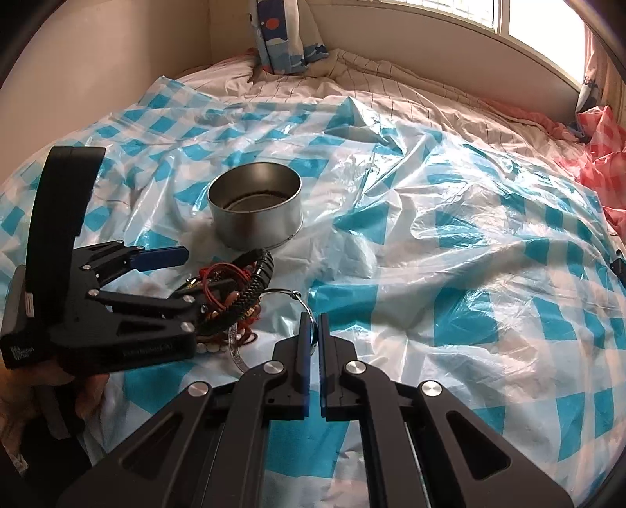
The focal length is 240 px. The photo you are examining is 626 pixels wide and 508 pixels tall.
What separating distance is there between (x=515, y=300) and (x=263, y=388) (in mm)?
224

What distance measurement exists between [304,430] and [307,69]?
109.9 cm

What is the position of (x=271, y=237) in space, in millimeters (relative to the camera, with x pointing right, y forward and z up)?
(-41, 228, 24)

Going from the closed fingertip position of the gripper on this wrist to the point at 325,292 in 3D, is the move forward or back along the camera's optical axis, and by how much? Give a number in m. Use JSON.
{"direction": "forward", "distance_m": 0.070}

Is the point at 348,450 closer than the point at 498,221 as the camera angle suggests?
Yes

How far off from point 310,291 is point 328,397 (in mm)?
134

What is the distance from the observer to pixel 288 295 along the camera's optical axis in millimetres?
198

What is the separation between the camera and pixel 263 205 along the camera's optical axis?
10.94 inches

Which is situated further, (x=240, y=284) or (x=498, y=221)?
(x=498, y=221)

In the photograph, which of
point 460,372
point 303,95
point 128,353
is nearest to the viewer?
point 128,353

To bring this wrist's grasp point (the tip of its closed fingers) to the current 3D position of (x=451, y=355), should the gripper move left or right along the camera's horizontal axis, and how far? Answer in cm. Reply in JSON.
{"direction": "right", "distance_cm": 10.0}

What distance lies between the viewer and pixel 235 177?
259 millimetres

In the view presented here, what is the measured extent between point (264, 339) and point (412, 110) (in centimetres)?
64.7

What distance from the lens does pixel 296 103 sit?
20.74 inches

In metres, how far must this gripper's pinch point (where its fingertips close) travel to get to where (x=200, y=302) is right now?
0.07

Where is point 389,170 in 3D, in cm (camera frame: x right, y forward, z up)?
(10.8, 31.7, 13.2)

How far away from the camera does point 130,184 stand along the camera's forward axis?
1.028 feet

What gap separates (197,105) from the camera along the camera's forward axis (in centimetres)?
51.2

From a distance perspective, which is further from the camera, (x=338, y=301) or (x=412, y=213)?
(x=412, y=213)

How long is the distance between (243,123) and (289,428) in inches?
23.00

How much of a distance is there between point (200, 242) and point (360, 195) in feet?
0.64

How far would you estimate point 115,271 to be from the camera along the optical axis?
0.14 metres

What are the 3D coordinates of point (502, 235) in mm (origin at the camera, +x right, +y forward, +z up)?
(216, 214, 31)

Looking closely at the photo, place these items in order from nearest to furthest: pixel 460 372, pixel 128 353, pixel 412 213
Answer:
pixel 128 353 → pixel 460 372 → pixel 412 213

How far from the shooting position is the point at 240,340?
16.7cm

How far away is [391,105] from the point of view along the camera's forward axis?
0.51 m

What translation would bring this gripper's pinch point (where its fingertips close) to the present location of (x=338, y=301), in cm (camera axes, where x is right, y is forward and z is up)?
(1.8, 5.8, 0.5)
